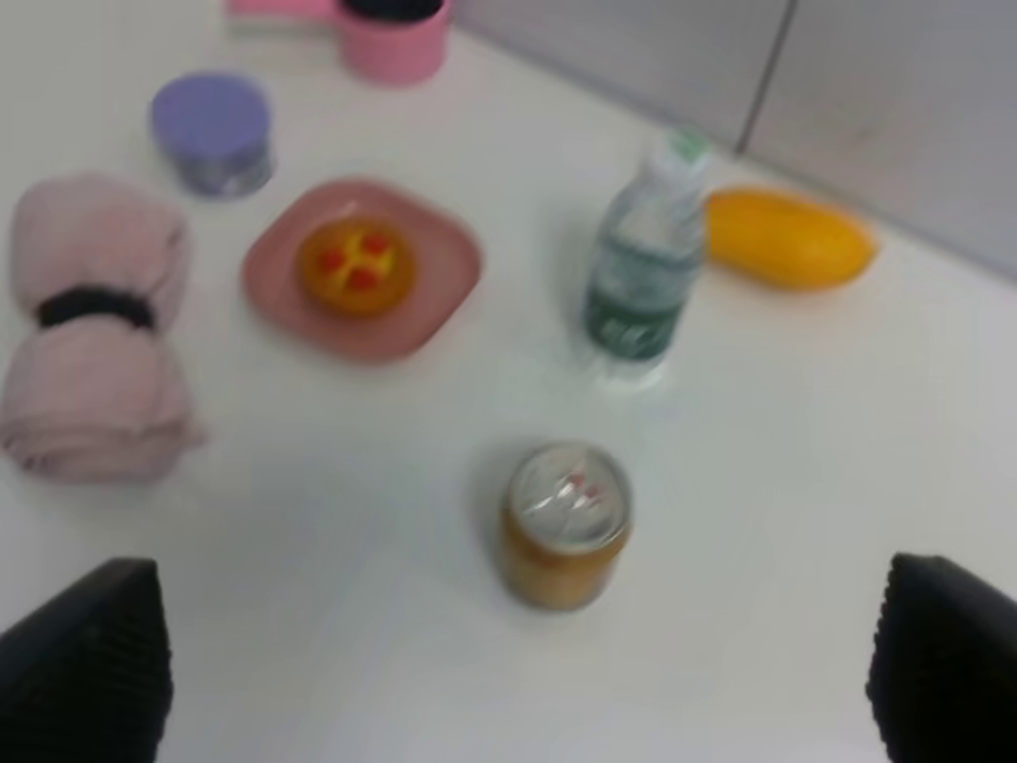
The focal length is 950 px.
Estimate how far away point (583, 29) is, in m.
0.705
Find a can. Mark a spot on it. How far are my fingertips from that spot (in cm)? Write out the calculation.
Where the fingertips would meet: at (542, 633), depth ≈ 12.0 cm
Can: at (566, 512), depth ≈ 45.1 cm
Ahead = object depth − fingertip depth = 45.1 − 12.0 = 33.1 cm
Right of the fingertips ≈ 2.5 cm
Down from the fingertips ≈ 2.8 cm
Total distance = √(ahead² + right² + down²) = √(33.1² + 2.5² + 2.8²) = 33.3 cm
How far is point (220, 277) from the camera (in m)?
0.608
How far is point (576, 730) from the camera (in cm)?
47.8
